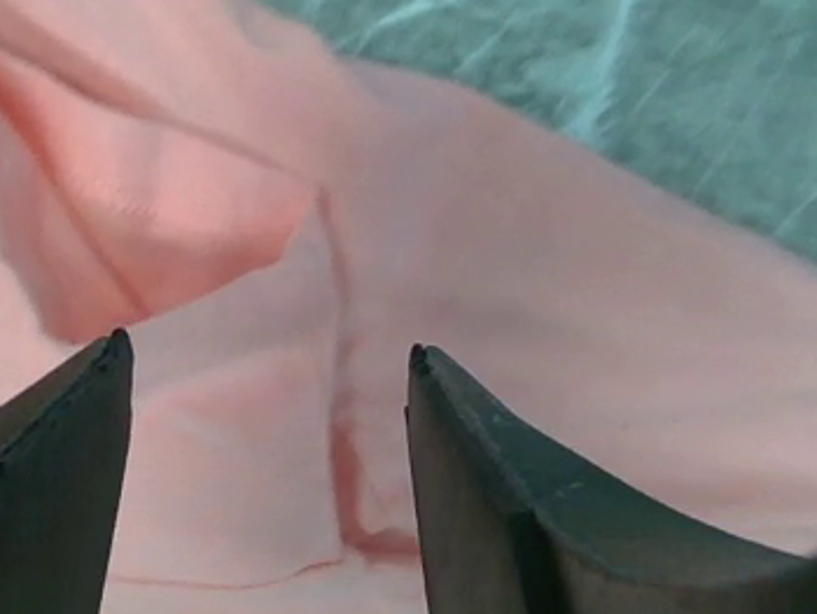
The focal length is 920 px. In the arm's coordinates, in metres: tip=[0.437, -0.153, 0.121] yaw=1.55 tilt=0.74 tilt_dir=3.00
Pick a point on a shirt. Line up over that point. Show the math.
Shirt: pixel (29, 155)
Going straight down, the gripper lands at: (246, 264)
Offset right in the image ≈ -0.056 m
Offset up in the image ≈ 0.030 m
Image right, in the arm's axes = (cos(yaw), sin(yaw)) = (cos(1.55), sin(1.55)) = (0.021, 1.000)
Image up, in the arm's axes = (-sin(yaw), cos(yaw)) = (-1.000, 0.021)
Move = offset right * image right + offset up * image up = -0.056 * (0.021, 1.000) + 0.030 * (-1.000, 0.021) = (-0.031, -0.055) m
Target = tip + move = (0.437, -0.153) + (-0.031, -0.055) = (0.406, -0.208) m
Length of the move = sqrt((-0.031)^2 + (-0.055)^2) = 0.063 m
Already lined up (within 0.02 m)? 0.063 >= 0.02, so no
